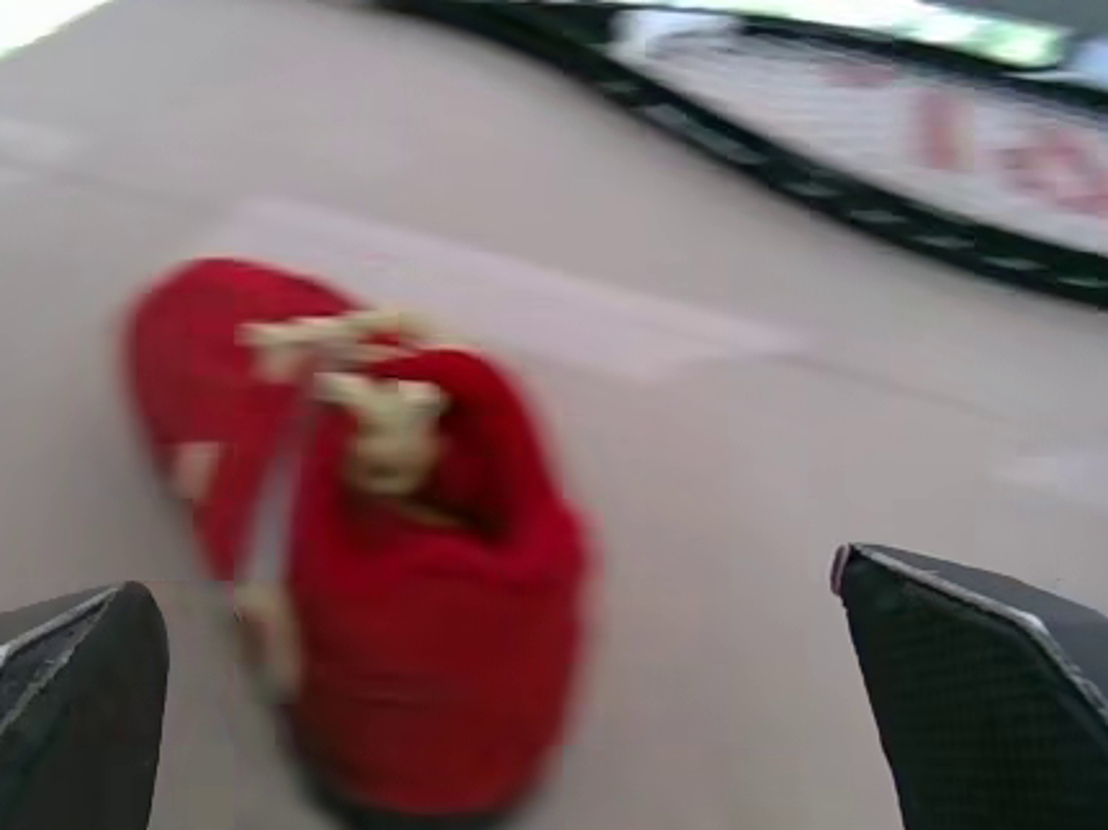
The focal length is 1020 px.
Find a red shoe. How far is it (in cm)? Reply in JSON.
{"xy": [394, 538], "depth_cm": 16.0}
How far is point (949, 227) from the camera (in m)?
0.382
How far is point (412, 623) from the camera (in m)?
0.150
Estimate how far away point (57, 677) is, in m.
0.072
